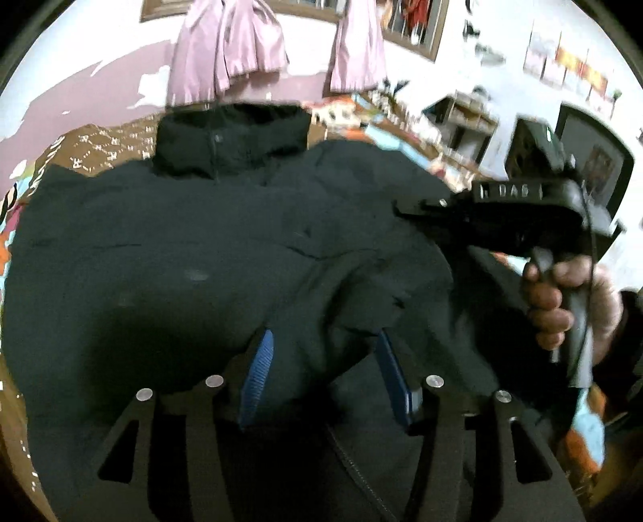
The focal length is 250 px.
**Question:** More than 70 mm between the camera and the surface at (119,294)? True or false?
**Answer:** True.

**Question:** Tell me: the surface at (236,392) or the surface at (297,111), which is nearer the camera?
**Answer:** The surface at (236,392).

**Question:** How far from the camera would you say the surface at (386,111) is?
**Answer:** Approx. 917 mm.

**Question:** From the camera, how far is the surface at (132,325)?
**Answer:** Approx. 130 mm.

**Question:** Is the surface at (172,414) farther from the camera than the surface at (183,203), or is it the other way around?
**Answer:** The surface at (183,203).

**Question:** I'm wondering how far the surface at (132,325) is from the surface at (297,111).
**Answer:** Approx. 358 mm.

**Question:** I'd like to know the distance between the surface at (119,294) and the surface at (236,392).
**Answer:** Approx. 148 mm.

